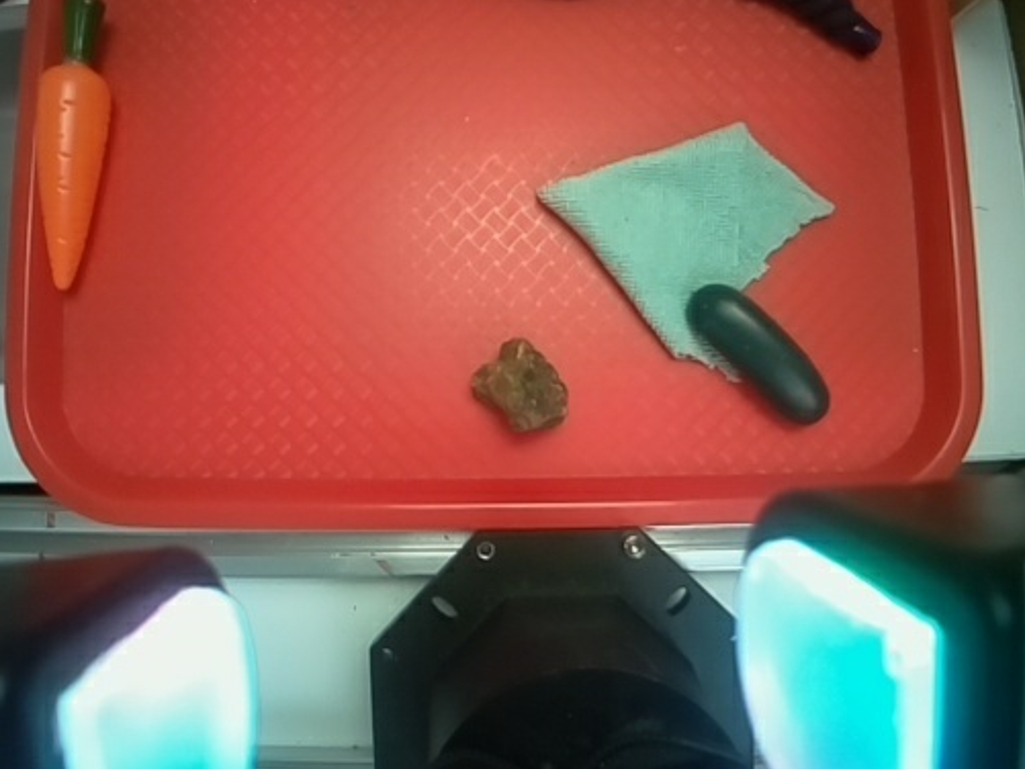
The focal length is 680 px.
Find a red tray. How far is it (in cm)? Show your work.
Location: (496, 487)
Edge pixels: (15, 191), (966, 191)
Size in pixels = 966 - 15 = 951 px
True size ≈ 41.5 cm
Depth = focal length · true size / size in pixels = 680 · 41.5 / 951 = 29.7 cm
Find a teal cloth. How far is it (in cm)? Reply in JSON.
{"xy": [690, 223], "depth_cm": 28.9}
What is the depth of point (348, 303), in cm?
28.7
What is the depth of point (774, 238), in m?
0.294
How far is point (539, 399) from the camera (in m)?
0.271
